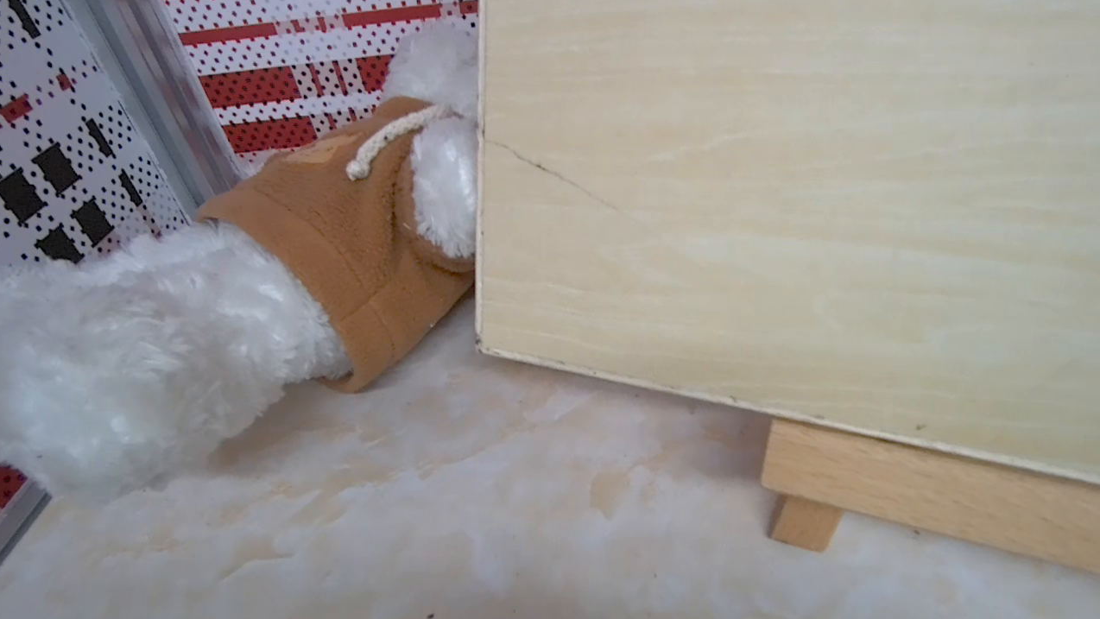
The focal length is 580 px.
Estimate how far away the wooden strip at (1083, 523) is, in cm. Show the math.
Physical span ≈ 2.1 cm
Edge pixels: (1073, 567), (1093, 485)
Apparent span = √((1093 − 1073)² + (567 − 485)²) = 84 px
Distance = focal length × physical span ÷ apparent span = 580 × 2.1 ÷ 84 = 14.5 cm
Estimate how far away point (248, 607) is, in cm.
21.1
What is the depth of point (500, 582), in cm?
21.0
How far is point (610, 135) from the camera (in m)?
0.179
